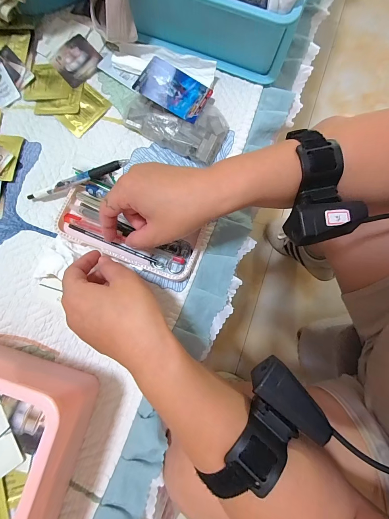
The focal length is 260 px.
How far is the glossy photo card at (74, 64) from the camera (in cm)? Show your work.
Opposite edges: (61, 76), (93, 47)
Physical size across the line of sight ≈ 6.0 cm
Apparent size = sqrt((93 - 61)^2 + (76 - 47)^2) = 43 px
Distance from the camera = focal length * physical size / apparent size = 260 * 6.0 / 43 = 36.3 cm
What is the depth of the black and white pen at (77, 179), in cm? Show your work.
Opposite edges: (27, 197), (127, 163)
Physical size across the line of sight ≈ 12.6 cm
Apparent size = sqrt((127 - 27)^2 + (197 - 163)^2) = 106 px
Distance from the camera = focal length * physical size / apparent size = 260 * 12.6 / 106 = 30.9 cm
